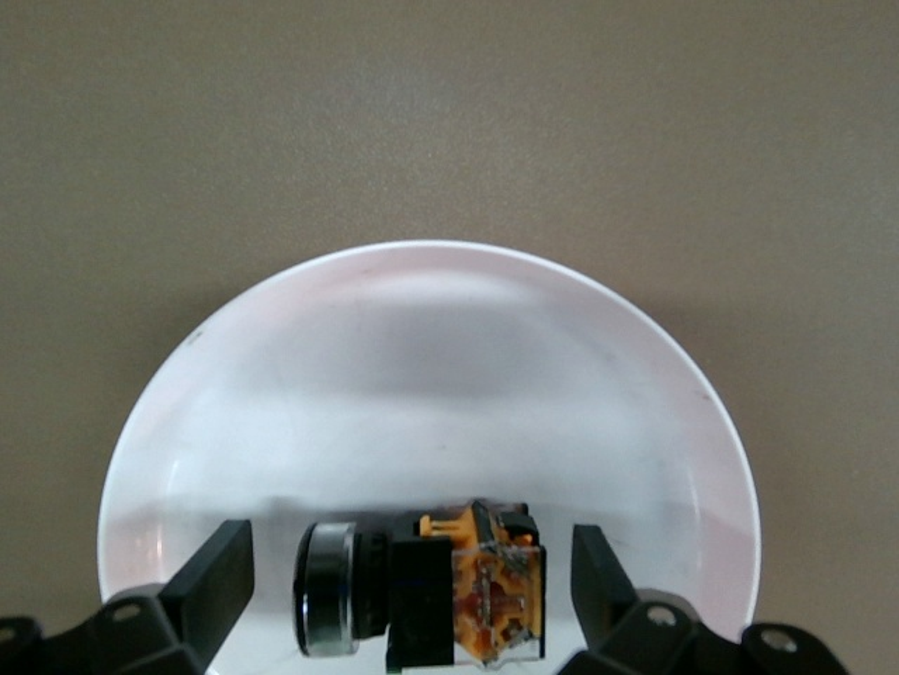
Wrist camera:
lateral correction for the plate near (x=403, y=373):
left 0.4 cm
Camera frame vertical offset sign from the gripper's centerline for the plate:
up
